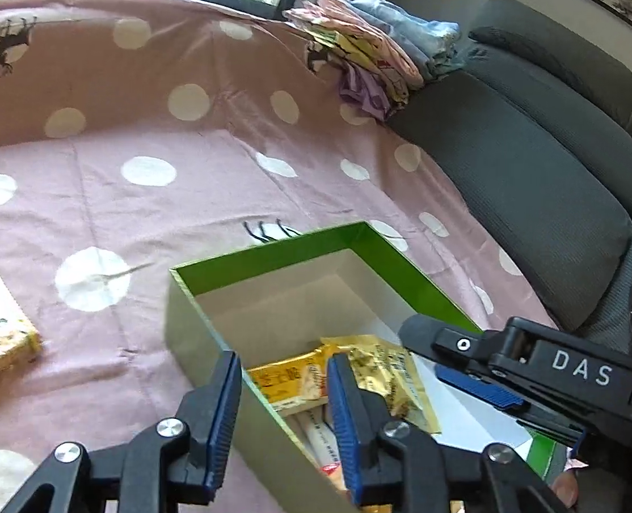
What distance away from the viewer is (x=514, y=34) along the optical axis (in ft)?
2.355

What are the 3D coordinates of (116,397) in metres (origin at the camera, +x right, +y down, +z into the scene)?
(-0.126, 0.090, 0.182)

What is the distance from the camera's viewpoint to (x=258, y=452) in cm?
16.9

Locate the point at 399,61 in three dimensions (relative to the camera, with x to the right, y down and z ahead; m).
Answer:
(0.184, -0.418, 0.649)

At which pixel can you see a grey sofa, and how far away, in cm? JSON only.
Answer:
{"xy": [542, 177], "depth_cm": 64.3}

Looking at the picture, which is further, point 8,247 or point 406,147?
point 406,147

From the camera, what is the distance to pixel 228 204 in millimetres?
385

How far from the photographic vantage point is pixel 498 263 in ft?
1.973

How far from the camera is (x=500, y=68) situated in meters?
0.765

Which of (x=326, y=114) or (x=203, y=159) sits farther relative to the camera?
(x=326, y=114)

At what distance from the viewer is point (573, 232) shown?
59.3cm

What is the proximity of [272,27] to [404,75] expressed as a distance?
0.311 m

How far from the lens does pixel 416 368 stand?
1.000 feet

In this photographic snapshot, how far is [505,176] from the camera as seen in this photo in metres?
0.665

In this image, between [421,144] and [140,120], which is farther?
[421,144]

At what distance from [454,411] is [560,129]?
30.63 inches

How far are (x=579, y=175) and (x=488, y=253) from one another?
0.344 metres

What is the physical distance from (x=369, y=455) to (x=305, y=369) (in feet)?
0.526
